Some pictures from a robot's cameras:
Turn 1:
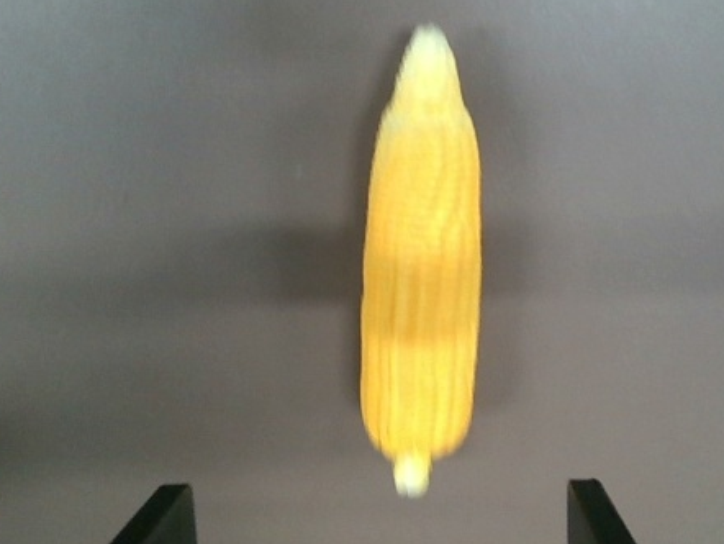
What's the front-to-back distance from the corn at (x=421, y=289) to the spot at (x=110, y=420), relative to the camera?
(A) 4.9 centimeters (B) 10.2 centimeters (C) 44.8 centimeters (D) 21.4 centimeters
B
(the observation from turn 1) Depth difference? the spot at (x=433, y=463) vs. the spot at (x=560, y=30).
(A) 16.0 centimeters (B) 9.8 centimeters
B
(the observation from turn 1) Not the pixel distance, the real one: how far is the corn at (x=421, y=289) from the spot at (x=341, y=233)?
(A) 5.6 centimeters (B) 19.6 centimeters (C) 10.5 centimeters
A
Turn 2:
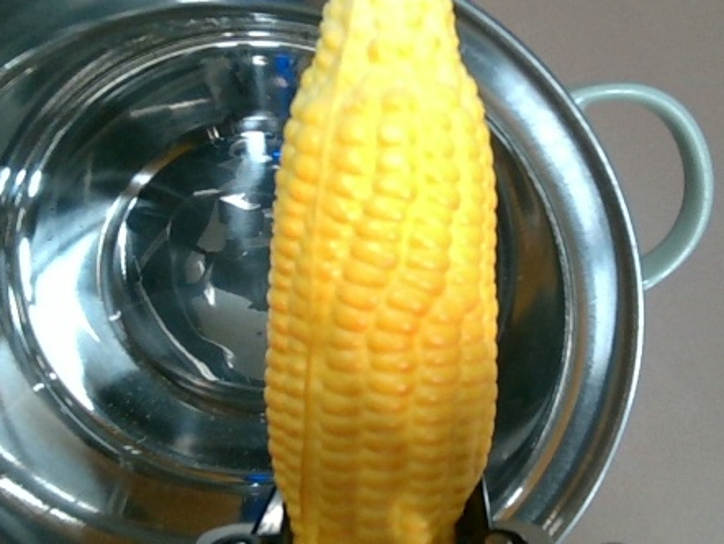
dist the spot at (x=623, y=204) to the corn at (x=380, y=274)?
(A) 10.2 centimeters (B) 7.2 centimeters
A
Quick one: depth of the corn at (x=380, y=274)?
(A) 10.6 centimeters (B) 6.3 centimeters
A
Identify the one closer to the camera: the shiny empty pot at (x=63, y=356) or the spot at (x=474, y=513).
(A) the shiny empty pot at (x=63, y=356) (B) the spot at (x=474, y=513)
B
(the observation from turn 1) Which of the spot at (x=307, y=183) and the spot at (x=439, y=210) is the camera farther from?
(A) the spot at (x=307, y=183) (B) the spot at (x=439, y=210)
A
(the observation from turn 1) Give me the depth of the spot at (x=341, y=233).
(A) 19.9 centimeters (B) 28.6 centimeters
B
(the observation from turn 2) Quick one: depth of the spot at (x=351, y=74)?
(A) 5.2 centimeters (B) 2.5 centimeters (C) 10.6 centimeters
C
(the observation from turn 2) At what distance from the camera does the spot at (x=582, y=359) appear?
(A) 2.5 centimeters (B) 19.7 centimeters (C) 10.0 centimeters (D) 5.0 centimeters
B
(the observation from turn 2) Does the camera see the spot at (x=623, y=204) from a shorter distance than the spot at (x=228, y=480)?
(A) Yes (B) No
A
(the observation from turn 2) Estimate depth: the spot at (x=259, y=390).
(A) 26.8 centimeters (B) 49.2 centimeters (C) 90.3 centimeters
A
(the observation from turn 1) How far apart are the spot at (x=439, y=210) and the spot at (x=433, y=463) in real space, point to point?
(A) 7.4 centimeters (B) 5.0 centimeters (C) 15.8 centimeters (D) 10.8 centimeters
C
